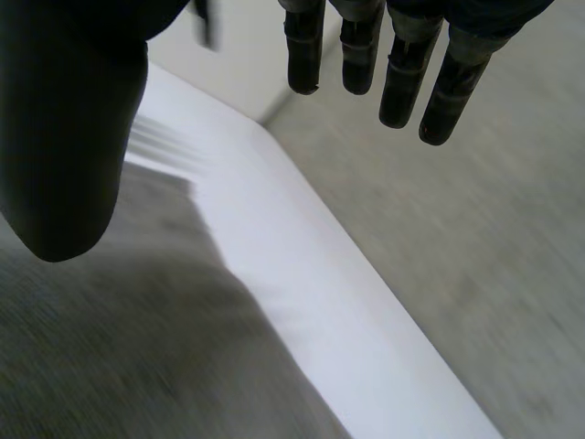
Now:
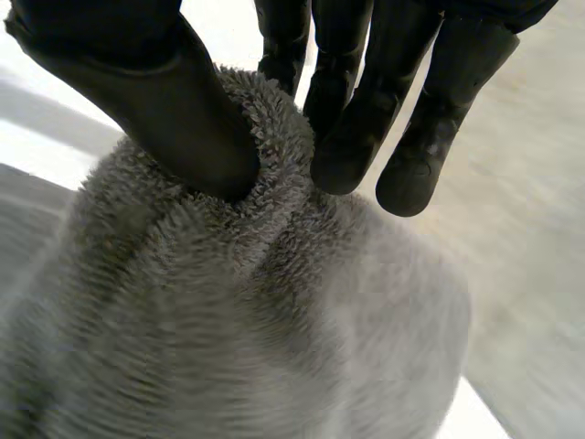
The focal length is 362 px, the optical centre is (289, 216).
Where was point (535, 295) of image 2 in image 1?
[502, 268]
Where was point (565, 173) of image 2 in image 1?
[534, 146]
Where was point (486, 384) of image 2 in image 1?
[454, 353]
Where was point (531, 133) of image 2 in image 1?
[503, 105]
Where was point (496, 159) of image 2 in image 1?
[468, 132]
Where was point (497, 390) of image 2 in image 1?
[464, 358]
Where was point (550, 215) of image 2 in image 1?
[519, 189]
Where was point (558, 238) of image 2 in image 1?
[525, 211]
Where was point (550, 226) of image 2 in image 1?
[519, 200]
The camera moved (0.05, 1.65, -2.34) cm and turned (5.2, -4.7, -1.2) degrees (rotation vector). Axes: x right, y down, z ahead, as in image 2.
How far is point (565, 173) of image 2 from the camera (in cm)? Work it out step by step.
In image 1: (534, 146)
Lens distortion: small
With the camera's turn undone = (534, 146) rotated by (-5.2, 4.7, 1.2) degrees = (577, 182)
Parallax in x = 577 − 565 = 12 px
Pixels from centre = 577 − 289 = 288 px
Depth = (focal length × move right − pixels from centre × move ahead) / parallax = (362 × 0.05 − 288 × (-2.34)) / 12 = (18.1 − (-673.92)) / 12 = 692.02 / 12 = 57.7 cm
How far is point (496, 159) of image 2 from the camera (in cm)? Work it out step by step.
In image 1: (468, 132)
Lens distortion: small
With the camera's turn undone = (468, 132) rotated by (-5.2, 4.7, 1.2) degrees = (505, 167)
Parallax in x = 505 − 496 = 9 px, too small to triangulate
Estimated depth ≈ 64.1 cm
